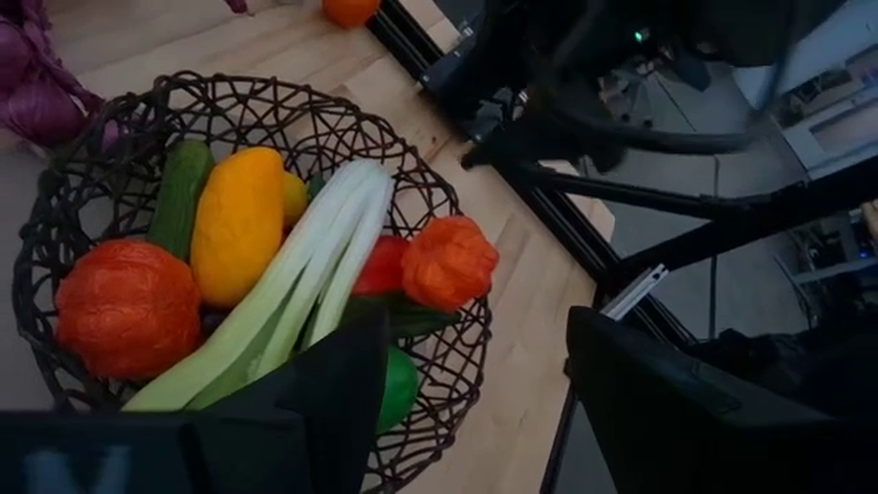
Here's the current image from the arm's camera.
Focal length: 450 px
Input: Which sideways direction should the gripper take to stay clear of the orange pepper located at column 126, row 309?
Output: Right
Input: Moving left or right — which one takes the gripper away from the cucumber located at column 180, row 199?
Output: Right
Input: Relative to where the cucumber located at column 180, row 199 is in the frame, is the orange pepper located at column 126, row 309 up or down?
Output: Down
